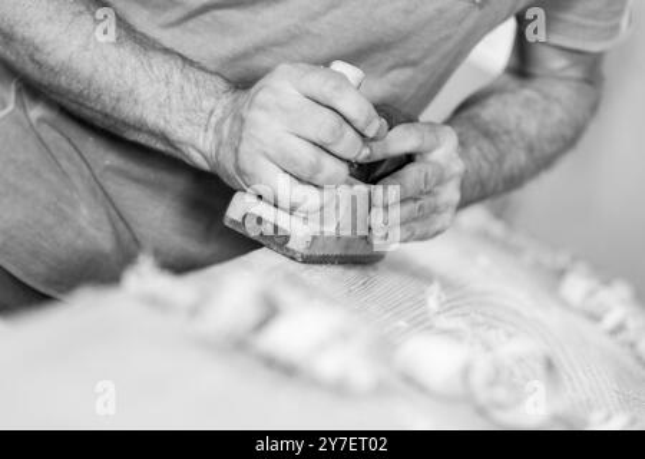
what is distance of the hand plane to the camera
1.28 m

